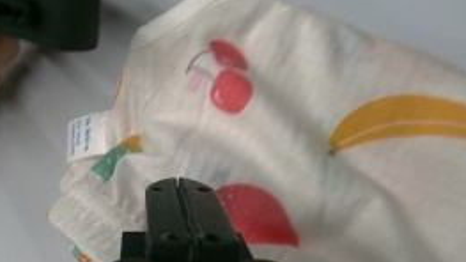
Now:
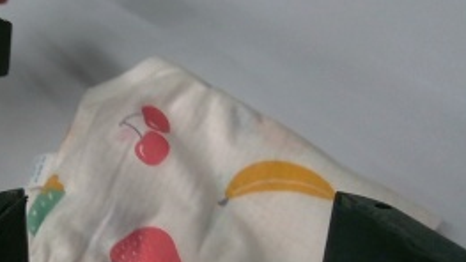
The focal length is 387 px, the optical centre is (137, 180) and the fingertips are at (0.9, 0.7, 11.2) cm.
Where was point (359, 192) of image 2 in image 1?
out of view
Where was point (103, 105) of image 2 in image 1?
[161, 45]
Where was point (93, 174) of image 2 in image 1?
[163, 131]
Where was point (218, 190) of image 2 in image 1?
[323, 138]
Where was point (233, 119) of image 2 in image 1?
[333, 45]
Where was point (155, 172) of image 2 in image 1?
[239, 121]
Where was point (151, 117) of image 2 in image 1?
[223, 53]
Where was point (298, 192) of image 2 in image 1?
[442, 135]
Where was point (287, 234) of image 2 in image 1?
[429, 194]
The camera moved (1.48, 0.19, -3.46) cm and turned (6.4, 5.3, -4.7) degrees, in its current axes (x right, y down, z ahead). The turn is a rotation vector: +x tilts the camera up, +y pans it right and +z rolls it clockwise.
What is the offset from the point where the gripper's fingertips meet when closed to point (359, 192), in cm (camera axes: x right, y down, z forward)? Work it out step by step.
Match in image 1: out of view, so can't triangulate
Estimated depth ≈ 15.1 cm
Right of the camera = (x - centre x) * depth / focal length = (359 - 137) * 15.1 / 387 = 8.7 cm
Down from the camera = (y - centre y) * depth / focal length = (192 - 180) * 15.1 / 387 = 0.5 cm
Offset = (right, down, depth) - fingertips = (8.7, 0.5, 15.1) - (0.9, 0.7, 11.2) = (7.8, -0.2, 3.9) cm
Between the fingers? no
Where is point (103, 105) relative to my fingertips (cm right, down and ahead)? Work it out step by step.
Match in image 1: (161, 45)
Lens distortion: small
Without the rotation = (161, 45) rotated by (-6.4, -5.3, 4.7) degrees = (134, 93)
Parallax in x = 134 - 103 = 31 px
Pixels from centre = 134 - 137 = -3 px
Depth = (focal length * move right - pixels from centre * move ahead) / parallax = (387 * 1.48 - (-3) * (-3.46)) / 31 = (572.76 - 10.38) / 31 = 562.38 / 31 = 18.1 cm
Right of the camera = (x - centre x) * depth / focal length = (103 - 137) * 18.1 / 387 = -1.6 cm
Down from the camera = (y - centre y) * depth / focal length = (105 - 180) * 18.1 / 387 = -3.5 cm
Offset = (right, down, depth) - fingertips = (-1.6, -3.5, 18.1) - (0.9, 0.7, 11.2) = (-2.5, -4.2, 6.9) cm
Between the fingers? no
